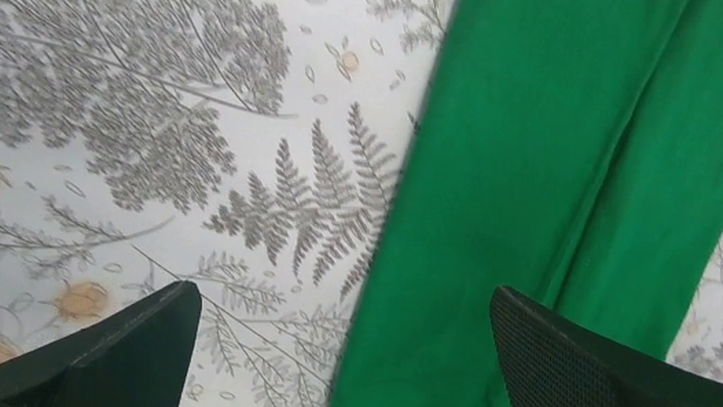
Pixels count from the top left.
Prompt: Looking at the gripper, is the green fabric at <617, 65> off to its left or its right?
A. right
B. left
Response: A

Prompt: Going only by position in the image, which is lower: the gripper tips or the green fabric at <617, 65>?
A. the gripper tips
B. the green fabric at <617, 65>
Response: A

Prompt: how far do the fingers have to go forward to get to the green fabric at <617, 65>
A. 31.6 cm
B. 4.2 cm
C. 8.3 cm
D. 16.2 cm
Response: D

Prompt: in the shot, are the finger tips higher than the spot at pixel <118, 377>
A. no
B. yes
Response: B

